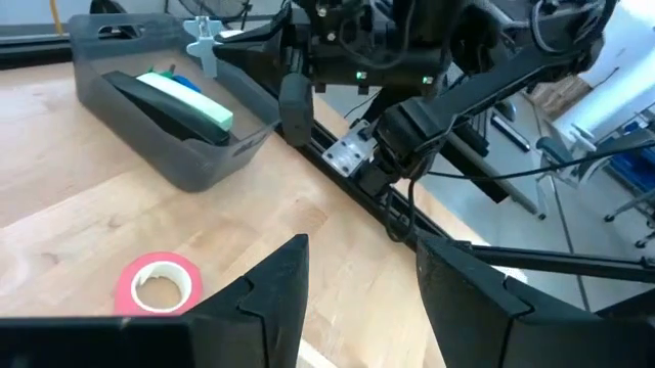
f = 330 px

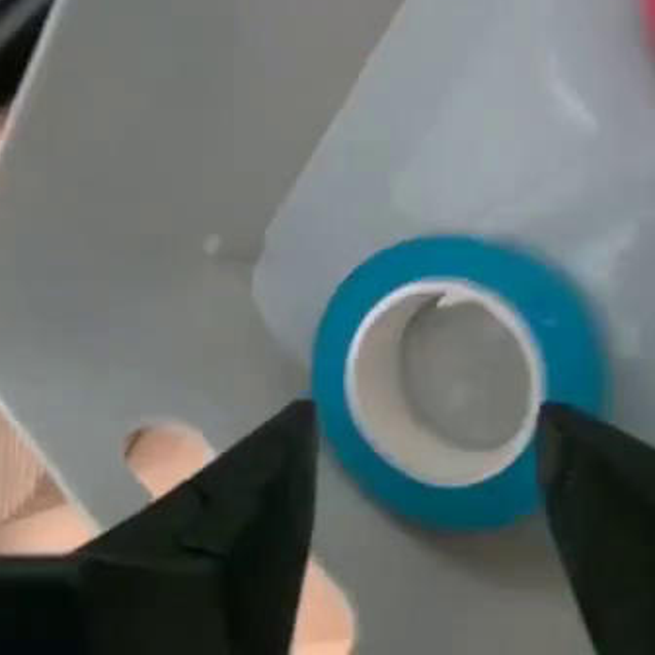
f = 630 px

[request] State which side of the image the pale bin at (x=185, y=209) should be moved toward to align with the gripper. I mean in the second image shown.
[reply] Right
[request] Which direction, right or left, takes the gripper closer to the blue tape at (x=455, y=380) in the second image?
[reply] Right
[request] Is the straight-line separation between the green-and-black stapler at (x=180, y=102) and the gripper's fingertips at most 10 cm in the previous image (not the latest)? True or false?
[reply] False
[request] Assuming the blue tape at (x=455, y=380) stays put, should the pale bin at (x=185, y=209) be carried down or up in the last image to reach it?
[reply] Down
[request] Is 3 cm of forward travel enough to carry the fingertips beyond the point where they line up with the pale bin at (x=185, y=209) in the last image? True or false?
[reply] False
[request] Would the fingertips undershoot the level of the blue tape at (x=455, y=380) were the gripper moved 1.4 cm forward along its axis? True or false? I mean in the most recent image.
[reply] True
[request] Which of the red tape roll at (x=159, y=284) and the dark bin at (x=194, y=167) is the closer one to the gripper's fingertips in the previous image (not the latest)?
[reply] The red tape roll
